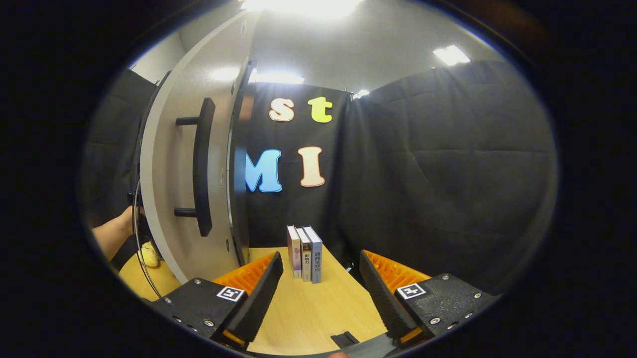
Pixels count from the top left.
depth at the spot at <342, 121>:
1.133 m
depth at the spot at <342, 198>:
1.070 m
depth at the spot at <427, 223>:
0.559 m
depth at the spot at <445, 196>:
0.504 m
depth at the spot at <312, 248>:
0.543 m
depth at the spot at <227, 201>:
0.423 m
